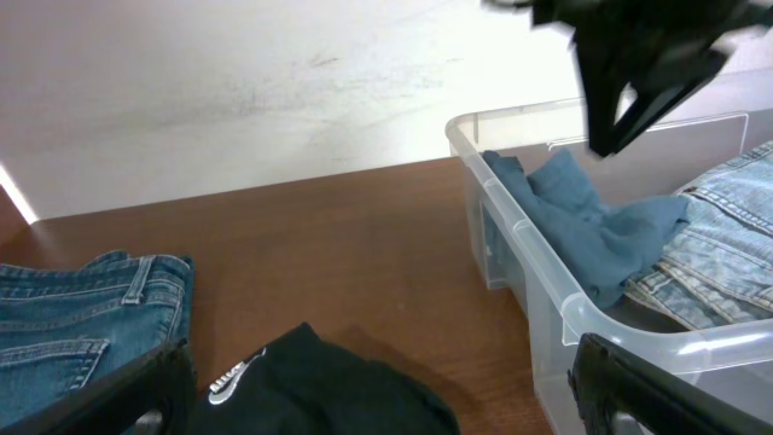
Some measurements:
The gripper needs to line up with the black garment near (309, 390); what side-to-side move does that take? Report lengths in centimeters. 5 cm left, more or less.
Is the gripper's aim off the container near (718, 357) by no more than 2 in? No.
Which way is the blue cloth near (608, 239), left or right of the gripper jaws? I'm going with right.
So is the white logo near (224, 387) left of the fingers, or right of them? Left!
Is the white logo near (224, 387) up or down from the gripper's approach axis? Go down.
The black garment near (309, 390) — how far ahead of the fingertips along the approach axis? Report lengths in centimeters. Around 10 cm to go.
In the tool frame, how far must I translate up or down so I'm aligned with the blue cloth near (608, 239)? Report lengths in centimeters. Shift 7 cm down.
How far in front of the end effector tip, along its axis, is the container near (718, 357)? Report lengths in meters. The container near (718, 357) is 0.02 m ahead.
